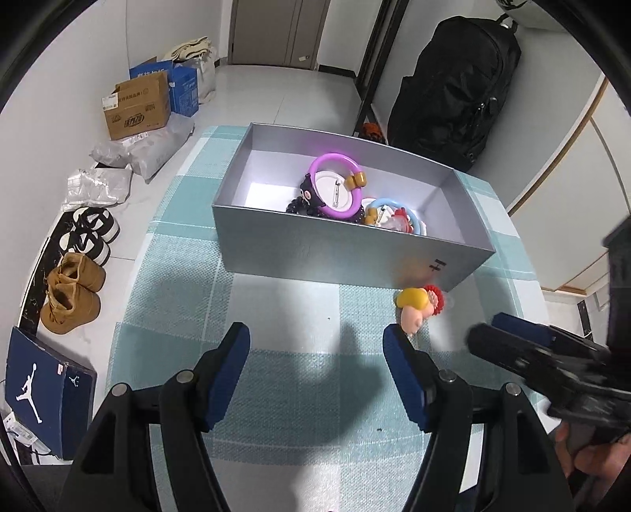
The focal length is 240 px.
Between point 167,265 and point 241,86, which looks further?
point 241,86

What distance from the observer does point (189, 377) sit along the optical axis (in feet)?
0.228

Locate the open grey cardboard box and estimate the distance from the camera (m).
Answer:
(347,252), 0.138 m

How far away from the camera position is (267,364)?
0.134 m

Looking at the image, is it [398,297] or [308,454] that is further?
[398,297]

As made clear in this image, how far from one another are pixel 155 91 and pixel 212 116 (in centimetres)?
46.7

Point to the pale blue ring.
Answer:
[413,220]

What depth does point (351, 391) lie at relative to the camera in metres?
0.134

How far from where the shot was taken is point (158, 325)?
129mm

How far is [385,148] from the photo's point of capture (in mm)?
174

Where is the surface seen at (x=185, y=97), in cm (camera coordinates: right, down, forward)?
(-62.9, -83.9, 83.9)

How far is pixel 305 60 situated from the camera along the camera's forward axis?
1.635 m

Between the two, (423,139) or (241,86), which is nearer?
(423,139)

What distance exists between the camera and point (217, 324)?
140 mm

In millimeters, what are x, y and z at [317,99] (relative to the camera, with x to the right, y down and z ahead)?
(16, -1110, 1307)

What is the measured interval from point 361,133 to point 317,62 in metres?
1.465

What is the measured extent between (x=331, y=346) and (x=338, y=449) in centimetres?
6.6

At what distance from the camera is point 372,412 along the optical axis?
0.128m

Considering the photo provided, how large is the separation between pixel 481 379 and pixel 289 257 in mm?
180
